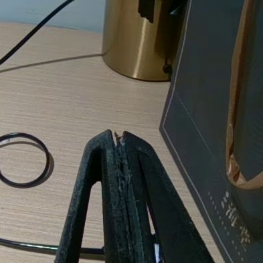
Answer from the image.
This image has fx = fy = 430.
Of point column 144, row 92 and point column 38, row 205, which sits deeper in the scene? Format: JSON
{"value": "point column 144, row 92"}
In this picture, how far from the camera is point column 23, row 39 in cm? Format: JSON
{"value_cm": 55.2}
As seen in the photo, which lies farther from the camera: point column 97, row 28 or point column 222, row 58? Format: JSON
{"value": "point column 97, row 28"}
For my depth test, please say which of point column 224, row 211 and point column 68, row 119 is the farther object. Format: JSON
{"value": "point column 68, row 119"}
